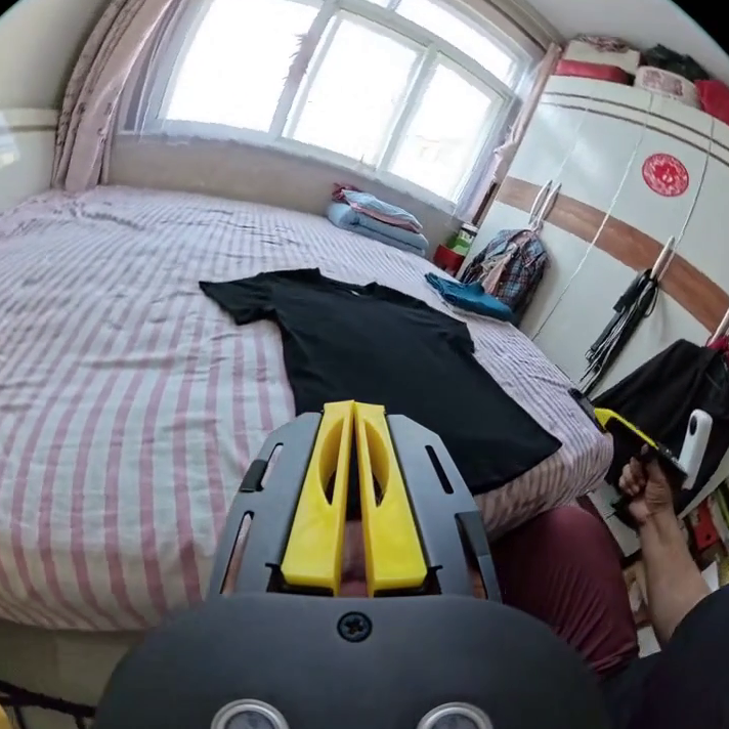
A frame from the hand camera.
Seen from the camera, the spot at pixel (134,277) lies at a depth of 0.71 meters.
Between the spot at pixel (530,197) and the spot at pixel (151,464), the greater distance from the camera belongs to the spot at pixel (530,197).
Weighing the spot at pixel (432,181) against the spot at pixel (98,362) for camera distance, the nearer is the spot at pixel (98,362).
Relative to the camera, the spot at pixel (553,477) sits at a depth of 0.69 meters.
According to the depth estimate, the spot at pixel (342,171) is 2.67 meters from the camera.
